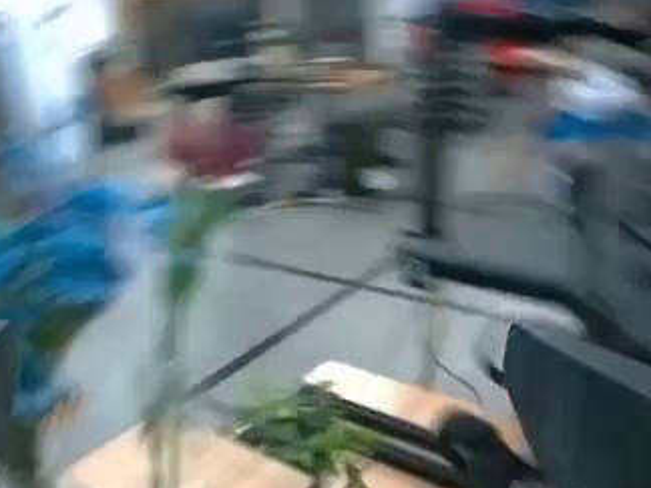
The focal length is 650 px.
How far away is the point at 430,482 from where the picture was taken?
80.9cm

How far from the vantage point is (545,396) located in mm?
104

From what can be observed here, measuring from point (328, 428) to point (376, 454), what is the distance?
157mm

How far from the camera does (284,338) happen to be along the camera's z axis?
2.909 meters

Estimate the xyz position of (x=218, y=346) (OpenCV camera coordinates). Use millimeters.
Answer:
(-482, 454, 2855)

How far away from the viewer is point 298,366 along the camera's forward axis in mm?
2683

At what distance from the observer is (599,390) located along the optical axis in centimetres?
9.3

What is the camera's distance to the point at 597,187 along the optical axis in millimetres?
707

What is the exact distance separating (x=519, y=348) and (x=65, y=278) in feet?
0.759

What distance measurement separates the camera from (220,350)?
281.6 centimetres

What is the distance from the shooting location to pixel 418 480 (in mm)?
811

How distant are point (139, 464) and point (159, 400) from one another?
12.4 centimetres

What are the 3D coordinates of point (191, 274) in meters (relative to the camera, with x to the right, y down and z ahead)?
(-0.109, 0.025, 0.520)

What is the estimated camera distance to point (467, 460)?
0.501 metres

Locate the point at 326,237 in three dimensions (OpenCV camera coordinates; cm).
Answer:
(-1.3, -3.8, 414.2)
